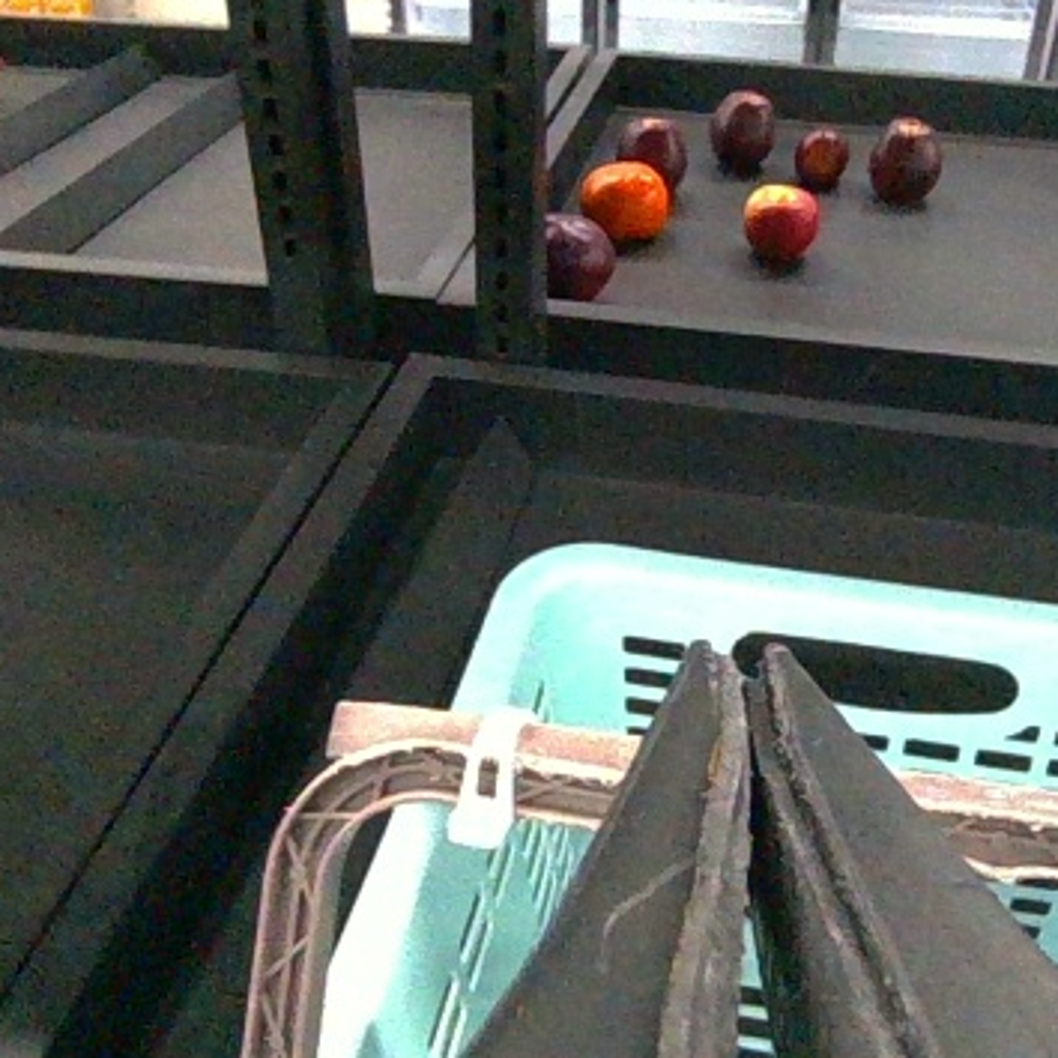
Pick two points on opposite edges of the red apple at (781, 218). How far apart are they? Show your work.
Real size ≈ 8.2 cm
Edge pixels: (781, 186), (781, 264)
Size in the image = 264 − 186 = 78 px
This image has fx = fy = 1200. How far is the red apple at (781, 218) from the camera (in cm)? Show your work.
Distance = focal length × real size ÷ size in the image = 1200 × 8.2 ÷ 78 = 126.2 cm
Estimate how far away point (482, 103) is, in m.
0.780
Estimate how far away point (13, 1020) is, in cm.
43.4
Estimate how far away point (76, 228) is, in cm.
127.3
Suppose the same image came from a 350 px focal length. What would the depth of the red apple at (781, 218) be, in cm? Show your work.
Distance = focal length × real size ÷ size in the image = 350 × 8.2 ÷ 78 = 36.8 cm
